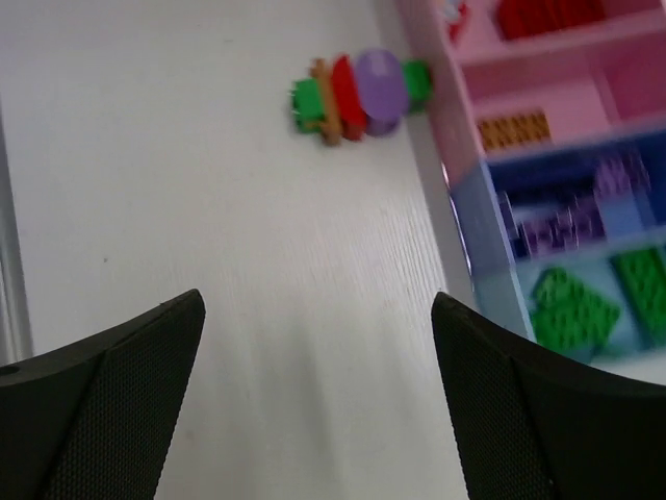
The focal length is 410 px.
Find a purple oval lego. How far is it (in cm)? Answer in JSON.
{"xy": [378, 70], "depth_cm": 32.4}
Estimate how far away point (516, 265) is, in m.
0.266
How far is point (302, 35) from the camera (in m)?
0.361
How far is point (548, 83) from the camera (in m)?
0.338
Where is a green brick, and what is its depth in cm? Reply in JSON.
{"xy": [639, 268], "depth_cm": 32.2}
